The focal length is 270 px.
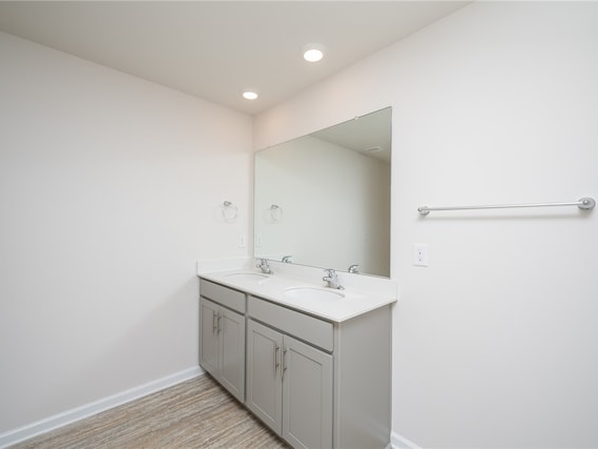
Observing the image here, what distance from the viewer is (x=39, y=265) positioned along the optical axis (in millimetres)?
1698

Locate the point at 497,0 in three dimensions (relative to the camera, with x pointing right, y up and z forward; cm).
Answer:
(95, 108, 132)

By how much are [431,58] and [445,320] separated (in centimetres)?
145

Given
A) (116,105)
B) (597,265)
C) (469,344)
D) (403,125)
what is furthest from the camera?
(116,105)

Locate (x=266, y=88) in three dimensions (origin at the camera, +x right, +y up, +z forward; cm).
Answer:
(-27, 113, 226)

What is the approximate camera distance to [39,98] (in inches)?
67.1

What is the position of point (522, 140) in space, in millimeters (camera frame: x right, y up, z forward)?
(1014, 381, 1244)

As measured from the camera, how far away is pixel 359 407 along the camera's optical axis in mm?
1432

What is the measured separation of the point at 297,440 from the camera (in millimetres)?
1484

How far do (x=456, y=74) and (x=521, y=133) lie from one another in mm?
466

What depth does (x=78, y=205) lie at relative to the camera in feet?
6.02

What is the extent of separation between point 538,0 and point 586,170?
0.78 meters

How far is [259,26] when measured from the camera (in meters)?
1.56

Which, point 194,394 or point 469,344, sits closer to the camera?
point 469,344

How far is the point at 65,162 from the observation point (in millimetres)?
1792

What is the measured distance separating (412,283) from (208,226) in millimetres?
1765

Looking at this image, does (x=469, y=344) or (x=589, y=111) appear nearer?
(x=589, y=111)

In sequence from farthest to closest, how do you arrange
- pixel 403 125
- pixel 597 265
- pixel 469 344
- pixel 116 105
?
pixel 116 105, pixel 403 125, pixel 469 344, pixel 597 265

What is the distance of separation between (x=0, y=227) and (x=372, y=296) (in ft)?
7.45

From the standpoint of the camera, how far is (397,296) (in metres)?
1.65

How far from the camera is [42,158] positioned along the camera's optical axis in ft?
5.62

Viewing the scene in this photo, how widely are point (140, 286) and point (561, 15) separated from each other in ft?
9.43

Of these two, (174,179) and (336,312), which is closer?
(336,312)
